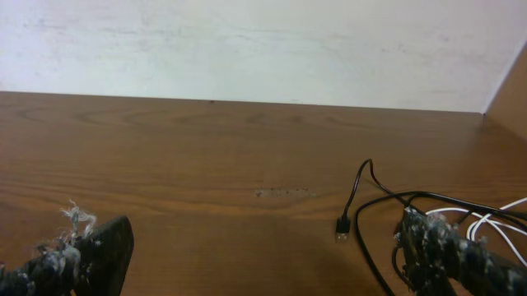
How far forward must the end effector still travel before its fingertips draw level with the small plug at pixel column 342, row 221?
0.184 m
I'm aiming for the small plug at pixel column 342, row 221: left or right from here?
right
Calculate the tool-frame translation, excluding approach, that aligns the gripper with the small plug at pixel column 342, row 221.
right 0.097 m; down 0.144 m
